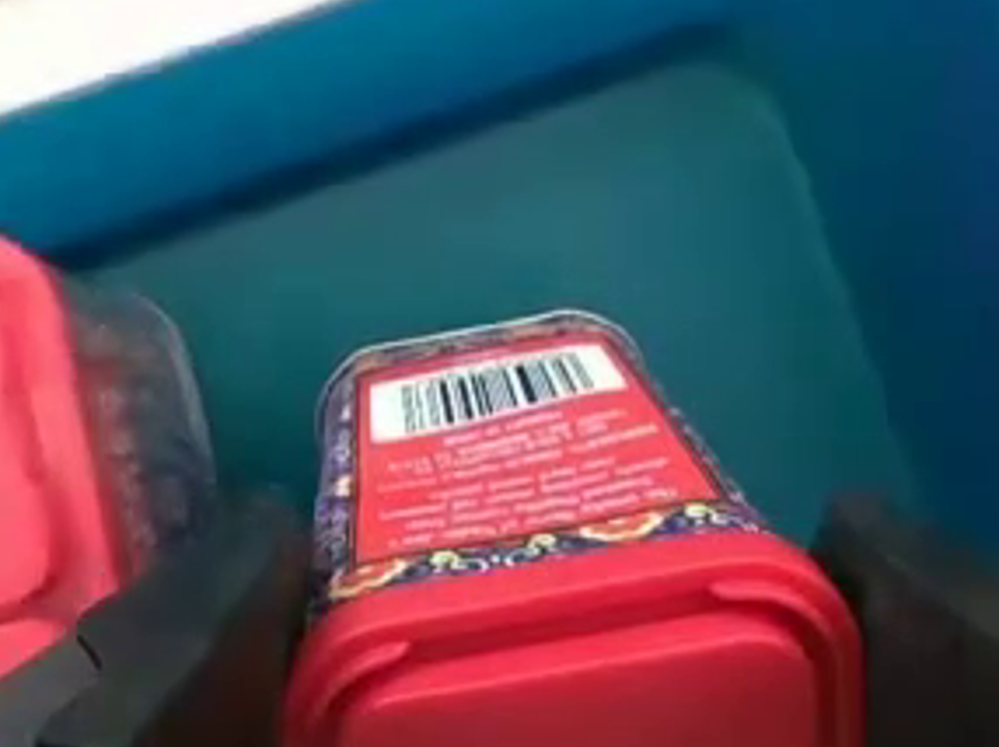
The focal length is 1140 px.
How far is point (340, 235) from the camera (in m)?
0.204
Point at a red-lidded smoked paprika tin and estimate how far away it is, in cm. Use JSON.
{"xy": [574, 689], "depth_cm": 8.6}
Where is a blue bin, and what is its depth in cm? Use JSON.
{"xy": [693, 116], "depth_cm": 20.8}
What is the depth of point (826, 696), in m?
0.089
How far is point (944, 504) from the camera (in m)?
0.205
